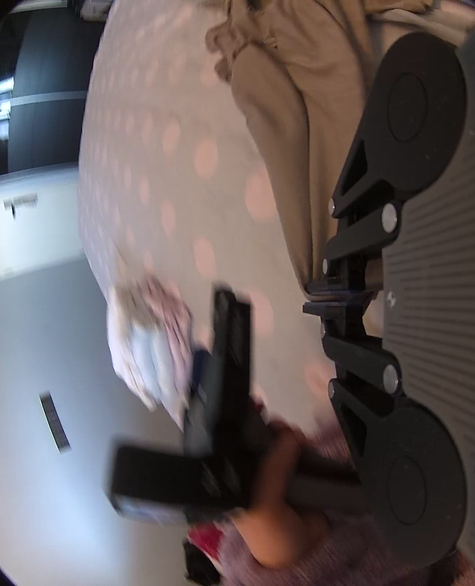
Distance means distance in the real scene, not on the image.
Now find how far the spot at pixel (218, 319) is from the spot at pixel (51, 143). Around 2627 millimetres, point to point.
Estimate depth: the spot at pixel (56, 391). I'd say 1531 millimetres.
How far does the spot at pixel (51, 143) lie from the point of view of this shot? 1667 millimetres.
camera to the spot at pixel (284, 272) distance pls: Depth: 376 millimetres.
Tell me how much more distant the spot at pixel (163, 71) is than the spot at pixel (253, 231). Around 72 millimetres deeper.
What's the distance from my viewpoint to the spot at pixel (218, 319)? Looks like 184 millimetres.
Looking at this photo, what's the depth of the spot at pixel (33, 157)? 1615 millimetres from the camera.
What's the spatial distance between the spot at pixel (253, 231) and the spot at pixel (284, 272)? The distance is about 79 millimetres.
